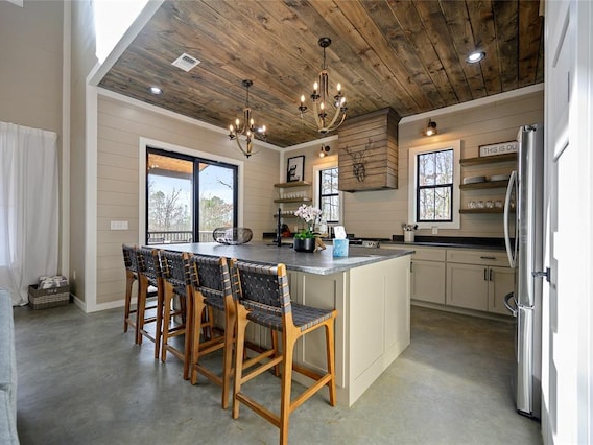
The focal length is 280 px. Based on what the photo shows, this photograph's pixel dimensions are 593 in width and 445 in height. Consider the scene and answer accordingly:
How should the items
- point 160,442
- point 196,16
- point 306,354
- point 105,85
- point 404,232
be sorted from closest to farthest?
1. point 160,442
2. point 306,354
3. point 196,16
4. point 105,85
5. point 404,232

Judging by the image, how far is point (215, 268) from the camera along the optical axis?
184 centimetres

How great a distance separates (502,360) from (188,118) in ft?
17.2

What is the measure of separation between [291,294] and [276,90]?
114 inches

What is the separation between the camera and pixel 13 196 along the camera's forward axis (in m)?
3.84

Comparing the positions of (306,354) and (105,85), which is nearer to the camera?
(306,354)

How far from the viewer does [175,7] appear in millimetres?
2415

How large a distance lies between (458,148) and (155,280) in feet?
14.4

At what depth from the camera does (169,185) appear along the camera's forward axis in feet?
15.4

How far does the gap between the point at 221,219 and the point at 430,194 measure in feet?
12.3

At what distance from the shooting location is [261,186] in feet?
20.0

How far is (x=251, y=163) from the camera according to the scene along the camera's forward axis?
19.1 ft

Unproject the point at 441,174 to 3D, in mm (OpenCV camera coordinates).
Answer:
(2264, -743, 4406)

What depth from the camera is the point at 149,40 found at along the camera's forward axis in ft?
9.33

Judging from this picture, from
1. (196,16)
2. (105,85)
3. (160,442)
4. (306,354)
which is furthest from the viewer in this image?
(105,85)

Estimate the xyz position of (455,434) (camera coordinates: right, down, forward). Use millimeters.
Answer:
(919, 1219, 1624)

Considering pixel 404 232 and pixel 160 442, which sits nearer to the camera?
pixel 160 442

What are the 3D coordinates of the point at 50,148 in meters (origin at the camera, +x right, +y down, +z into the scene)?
(-3.62, -1.08, 4.15)

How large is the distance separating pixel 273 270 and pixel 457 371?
1943mm

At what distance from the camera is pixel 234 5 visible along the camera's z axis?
239 cm

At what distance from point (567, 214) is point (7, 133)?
5800mm

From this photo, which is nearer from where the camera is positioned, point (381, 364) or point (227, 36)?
point (381, 364)

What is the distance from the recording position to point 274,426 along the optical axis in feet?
5.52
